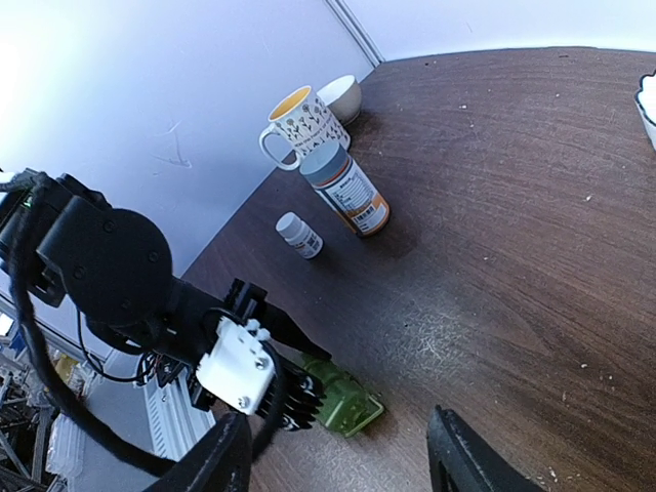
Between the patterned mug and the small white bottle, the lens is nearest to the small white bottle.
The object referred to as the small white bottle is roughly 63 mm long.
The Euclidean distance from the patterned mug @ (301, 118) to the small white bottle @ (294, 231) measures 194 mm.
The small white bottle is roughly 33 mm across.
